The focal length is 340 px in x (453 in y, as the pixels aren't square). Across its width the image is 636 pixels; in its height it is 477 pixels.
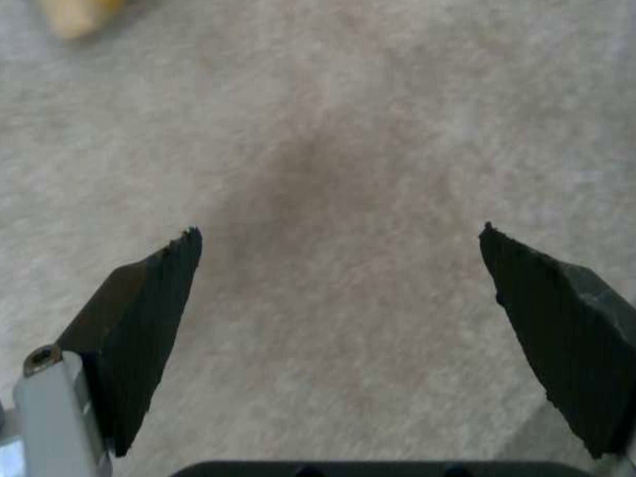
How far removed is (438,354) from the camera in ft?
1.128

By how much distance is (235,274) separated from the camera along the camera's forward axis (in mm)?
273

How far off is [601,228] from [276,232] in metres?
0.363

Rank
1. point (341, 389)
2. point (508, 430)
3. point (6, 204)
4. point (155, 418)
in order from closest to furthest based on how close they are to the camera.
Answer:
point (6, 204)
point (155, 418)
point (341, 389)
point (508, 430)

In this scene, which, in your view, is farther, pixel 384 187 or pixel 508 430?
pixel 508 430

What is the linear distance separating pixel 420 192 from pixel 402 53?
3.57 inches

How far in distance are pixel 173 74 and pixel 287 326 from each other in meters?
0.173

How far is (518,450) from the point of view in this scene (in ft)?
1.254

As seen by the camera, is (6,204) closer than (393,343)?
Yes

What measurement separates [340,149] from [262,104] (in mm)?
69

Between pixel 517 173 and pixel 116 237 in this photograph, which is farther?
pixel 517 173

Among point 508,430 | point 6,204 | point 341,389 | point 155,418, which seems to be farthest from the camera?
point 508,430

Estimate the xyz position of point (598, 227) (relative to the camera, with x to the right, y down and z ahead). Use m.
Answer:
(0.310, -0.009, 0.375)

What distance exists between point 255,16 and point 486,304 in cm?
29.8

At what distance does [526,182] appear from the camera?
1.110ft

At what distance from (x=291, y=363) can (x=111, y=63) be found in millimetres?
221

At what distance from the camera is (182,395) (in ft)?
0.910

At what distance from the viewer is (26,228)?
0.749ft

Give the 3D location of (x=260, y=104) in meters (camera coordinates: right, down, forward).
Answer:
(-0.043, -0.077, 0.258)

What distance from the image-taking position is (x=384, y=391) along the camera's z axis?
33.3cm

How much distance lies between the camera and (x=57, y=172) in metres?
0.228

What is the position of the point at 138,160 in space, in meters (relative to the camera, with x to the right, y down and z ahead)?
(-0.129, -0.042, 0.240)

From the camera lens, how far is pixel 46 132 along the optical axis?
8.76 inches
